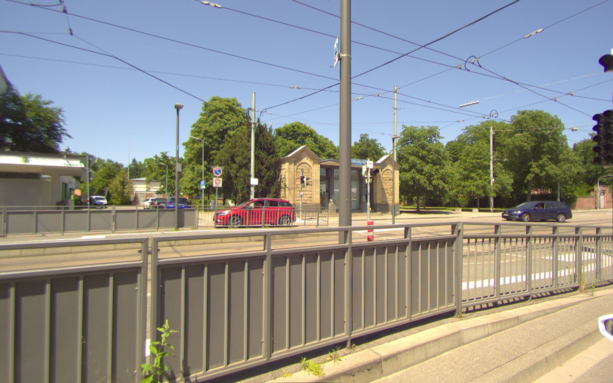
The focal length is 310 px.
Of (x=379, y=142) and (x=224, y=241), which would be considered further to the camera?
(x=379, y=142)

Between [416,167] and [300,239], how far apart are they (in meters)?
24.3

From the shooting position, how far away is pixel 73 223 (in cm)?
1061

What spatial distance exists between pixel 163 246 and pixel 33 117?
25.6 m

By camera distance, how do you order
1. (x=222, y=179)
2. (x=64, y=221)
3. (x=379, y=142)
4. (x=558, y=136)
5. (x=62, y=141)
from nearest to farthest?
1. (x=64, y=221)
2. (x=222, y=179)
3. (x=62, y=141)
4. (x=379, y=142)
5. (x=558, y=136)

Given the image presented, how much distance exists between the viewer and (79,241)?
8458mm

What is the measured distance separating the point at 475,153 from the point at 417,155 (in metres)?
10.3

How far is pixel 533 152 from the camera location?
45418mm

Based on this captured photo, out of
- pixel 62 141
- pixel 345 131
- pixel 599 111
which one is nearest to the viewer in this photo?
pixel 345 131

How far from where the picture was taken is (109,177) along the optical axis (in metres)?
61.4

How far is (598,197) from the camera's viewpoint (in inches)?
2177

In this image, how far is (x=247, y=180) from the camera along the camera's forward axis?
2332 centimetres

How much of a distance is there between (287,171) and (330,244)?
1467 centimetres

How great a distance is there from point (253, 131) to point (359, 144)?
66.6ft

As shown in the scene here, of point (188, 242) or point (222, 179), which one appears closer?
point (188, 242)

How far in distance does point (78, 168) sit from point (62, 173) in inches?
264

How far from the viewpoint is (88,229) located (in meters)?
10.8

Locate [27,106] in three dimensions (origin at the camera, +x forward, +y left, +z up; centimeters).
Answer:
(2427, 2175, 648)

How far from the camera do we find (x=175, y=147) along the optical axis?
1205cm

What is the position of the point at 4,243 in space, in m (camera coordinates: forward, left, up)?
(7.67, 7.42, -1.17)

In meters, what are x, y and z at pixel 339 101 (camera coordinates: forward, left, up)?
(2.68, -0.27, 0.76)

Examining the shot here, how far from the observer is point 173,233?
973cm

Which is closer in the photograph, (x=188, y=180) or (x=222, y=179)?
(x=222, y=179)
